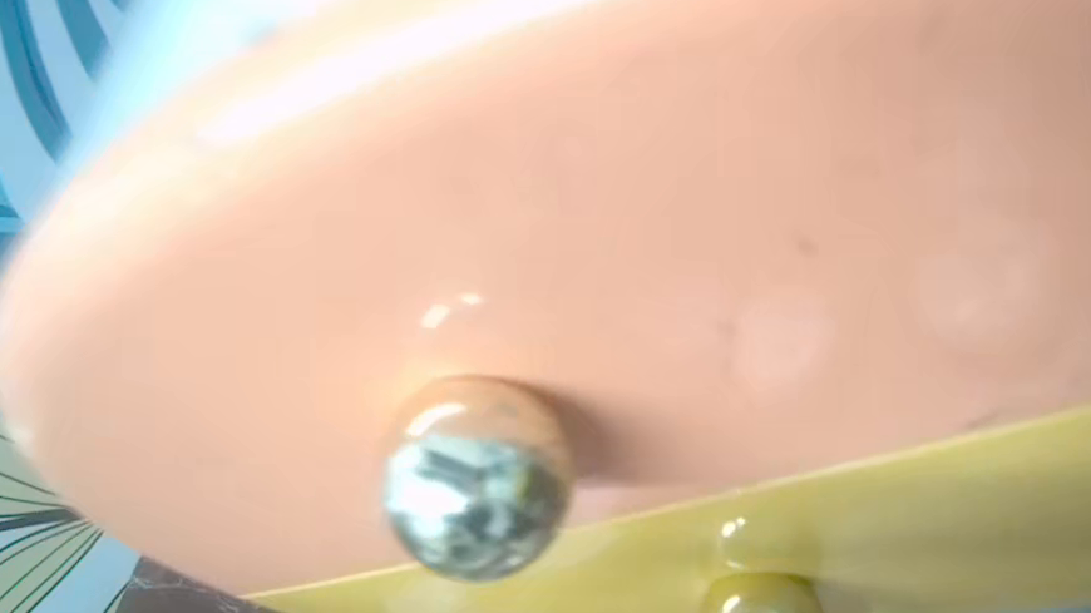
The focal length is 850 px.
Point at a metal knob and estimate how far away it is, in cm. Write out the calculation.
Location: (482, 478)
Endpoints: (456, 578), (499, 380)
Size in the image = sqrt((499 - 456)**2 + (578 - 380)**2) = 203 px
Physical size ~ 1.7 cm
Distance from the camera = focal length * physical size / size in the image = 850 * 1.7 / 203 = 7.1 cm
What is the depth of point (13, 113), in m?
0.56
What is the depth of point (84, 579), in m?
0.62
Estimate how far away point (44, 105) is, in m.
0.57
